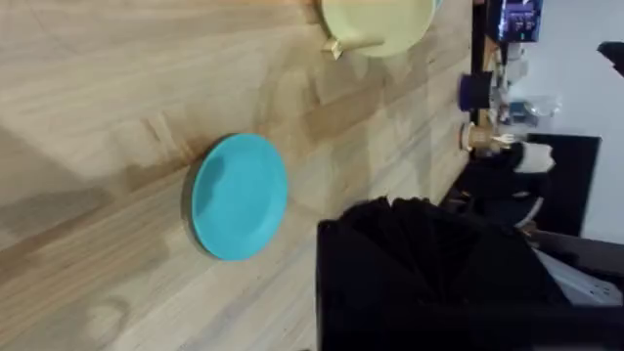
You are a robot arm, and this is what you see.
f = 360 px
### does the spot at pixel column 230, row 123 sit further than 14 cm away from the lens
Yes.

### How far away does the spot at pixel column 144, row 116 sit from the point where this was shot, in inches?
Approx. 9.7 in.

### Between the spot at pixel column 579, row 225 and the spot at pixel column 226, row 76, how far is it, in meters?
Approx. 2.497 m.

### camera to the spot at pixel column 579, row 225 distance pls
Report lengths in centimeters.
Approx. 212.5 cm.

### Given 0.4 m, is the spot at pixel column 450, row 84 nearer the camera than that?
No.

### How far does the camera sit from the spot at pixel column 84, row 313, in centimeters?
Approx. 22.5 cm.

